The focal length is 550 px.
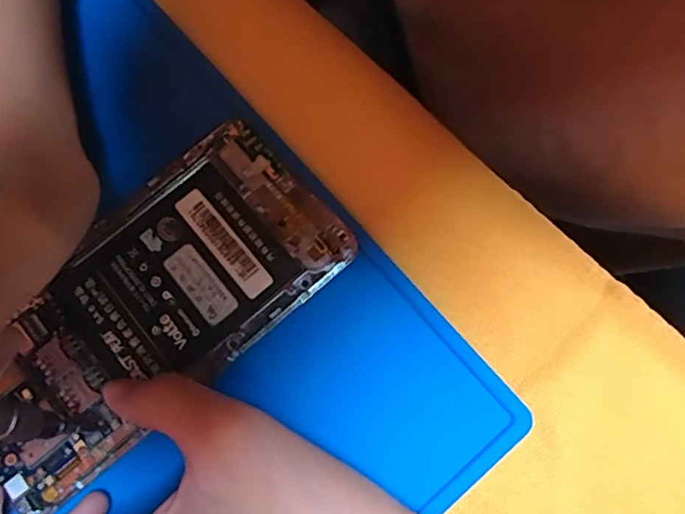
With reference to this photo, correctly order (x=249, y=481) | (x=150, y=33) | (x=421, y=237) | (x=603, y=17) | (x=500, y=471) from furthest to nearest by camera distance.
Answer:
(x=603, y=17) > (x=150, y=33) > (x=421, y=237) > (x=500, y=471) > (x=249, y=481)

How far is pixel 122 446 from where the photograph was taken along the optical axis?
184mm

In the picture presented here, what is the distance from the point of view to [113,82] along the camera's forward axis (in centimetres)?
21.7

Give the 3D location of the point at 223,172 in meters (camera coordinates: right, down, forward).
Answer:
(-0.044, -0.031, 0.202)

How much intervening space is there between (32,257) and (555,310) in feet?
0.525

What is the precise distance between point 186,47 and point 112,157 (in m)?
0.053

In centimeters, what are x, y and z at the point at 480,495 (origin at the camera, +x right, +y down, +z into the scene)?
(4.5, 7.7, 17.9)

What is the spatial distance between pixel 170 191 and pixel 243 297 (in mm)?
48

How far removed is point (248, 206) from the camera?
0.654ft

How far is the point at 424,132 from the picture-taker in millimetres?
212

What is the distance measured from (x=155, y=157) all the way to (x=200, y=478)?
0.385ft

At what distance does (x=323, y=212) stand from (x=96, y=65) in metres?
0.109

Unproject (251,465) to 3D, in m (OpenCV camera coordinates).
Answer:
(-0.024, 0.056, 0.147)

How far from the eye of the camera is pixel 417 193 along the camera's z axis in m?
0.204

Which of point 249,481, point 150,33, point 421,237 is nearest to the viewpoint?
point 249,481

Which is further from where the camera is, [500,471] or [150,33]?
[150,33]

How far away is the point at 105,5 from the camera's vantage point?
0.227m

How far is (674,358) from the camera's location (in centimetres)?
20.0

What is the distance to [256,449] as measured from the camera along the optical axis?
0.150m

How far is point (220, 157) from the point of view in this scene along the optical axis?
0.203 meters

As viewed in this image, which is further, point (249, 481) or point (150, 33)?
point (150, 33)

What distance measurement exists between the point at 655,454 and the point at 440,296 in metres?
0.089

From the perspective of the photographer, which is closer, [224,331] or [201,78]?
[224,331]
